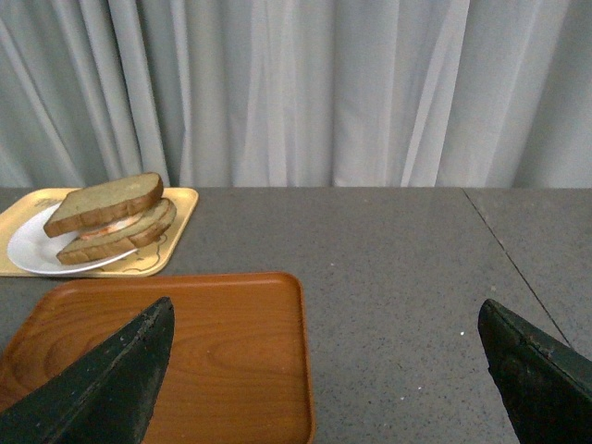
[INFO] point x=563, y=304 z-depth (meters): 0.431
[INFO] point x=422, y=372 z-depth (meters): 0.358
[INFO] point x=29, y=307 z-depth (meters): 0.438
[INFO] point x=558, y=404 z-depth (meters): 0.073
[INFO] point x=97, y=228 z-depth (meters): 0.468
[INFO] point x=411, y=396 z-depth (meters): 0.338
